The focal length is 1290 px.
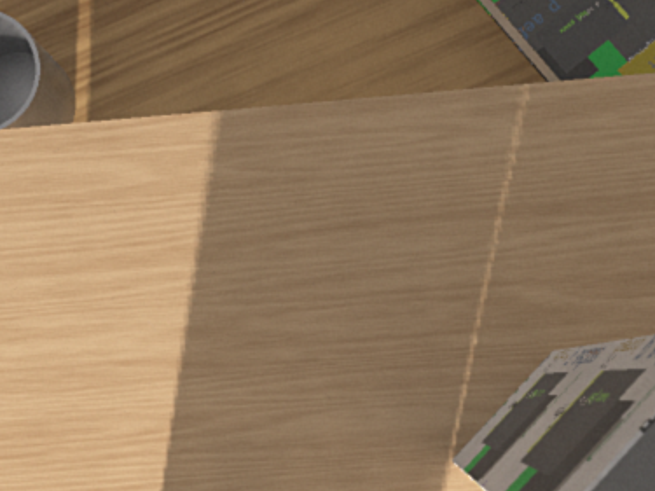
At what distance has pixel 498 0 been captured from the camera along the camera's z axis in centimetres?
94.3

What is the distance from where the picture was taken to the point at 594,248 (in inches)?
18.38

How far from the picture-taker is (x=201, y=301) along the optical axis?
18.44 inches

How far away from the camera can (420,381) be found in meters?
0.463

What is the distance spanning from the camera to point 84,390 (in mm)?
466

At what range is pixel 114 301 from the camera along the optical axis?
1.539ft

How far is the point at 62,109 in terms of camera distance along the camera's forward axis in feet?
3.070

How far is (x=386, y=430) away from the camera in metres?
0.462

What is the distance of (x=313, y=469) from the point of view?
46.1 centimetres
